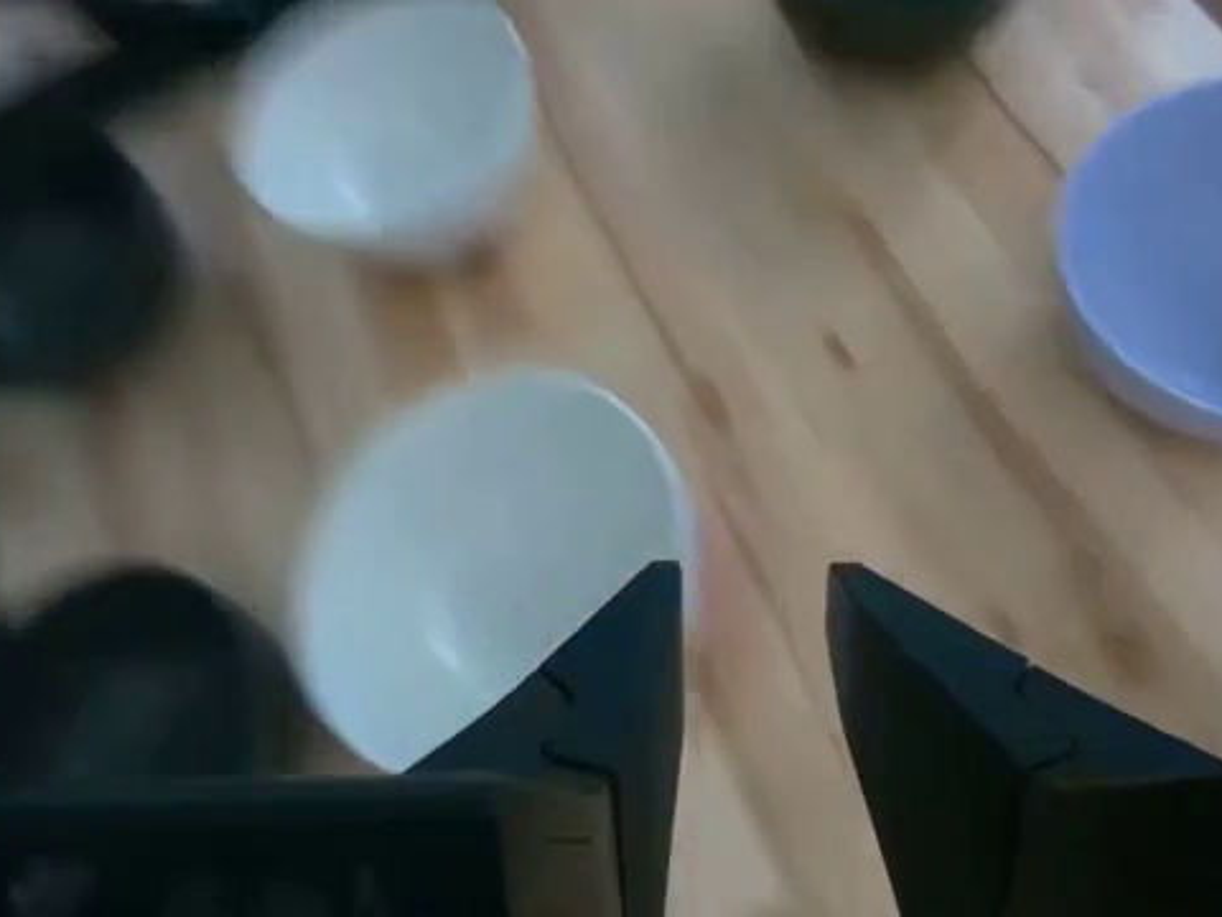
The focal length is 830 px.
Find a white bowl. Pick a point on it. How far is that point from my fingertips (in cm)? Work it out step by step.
Where the fingertips would meet: at (779, 597), depth ~ 10.9 cm
White bowl: at (505, 508), depth ~ 35.9 cm
Forward = object depth - fingertip depth = 35.9 - 10.9 = 25.0 cm
Right of the fingertips ~ -9.4 cm
Down from the fingertips ~ 0.4 cm
Total distance = sqrt(forward**2 + right**2 + down**2) = sqrt(25.0**2 + (-9.4)**2 + 0.4**2) = 26.7 cm
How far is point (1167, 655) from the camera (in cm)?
32.7
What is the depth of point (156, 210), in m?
0.429
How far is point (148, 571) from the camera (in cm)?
33.4
